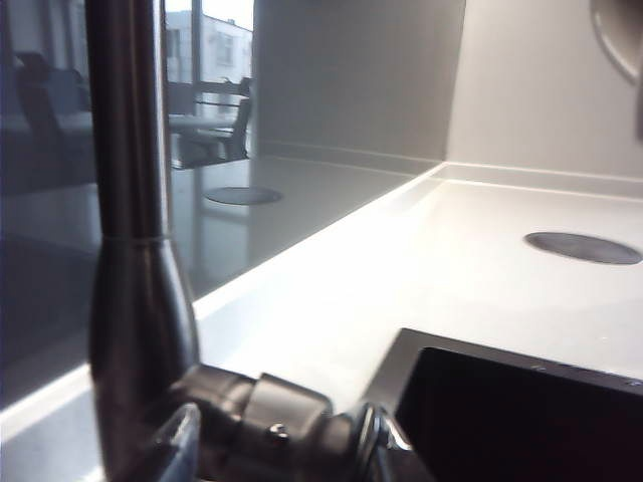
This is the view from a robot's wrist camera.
**how much up/down does the arm need to go, in the tool frame, to face the faucet straight on
Measure in inches.**
1.9 down

**For this image, determine the depth of the faucet. Measure in inches. Number only.**
5.9

**Left of the end effector or right of it, where's the black basin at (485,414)?**
right

**need to line the fingers up with the faucet, which way, left or right?**
left

**how far forward must the claw go to be level with the black basin
Measure in inches. Number only.**
7.7

